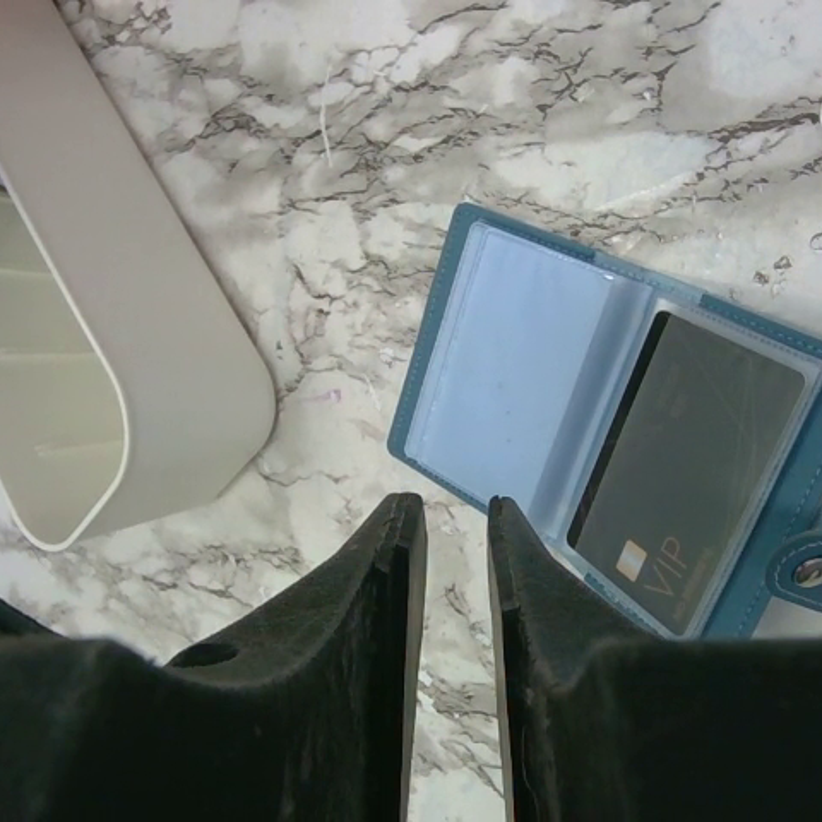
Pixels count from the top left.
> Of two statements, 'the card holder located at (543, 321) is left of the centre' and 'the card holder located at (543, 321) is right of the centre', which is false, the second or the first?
the first
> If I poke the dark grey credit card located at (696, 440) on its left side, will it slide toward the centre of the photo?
no
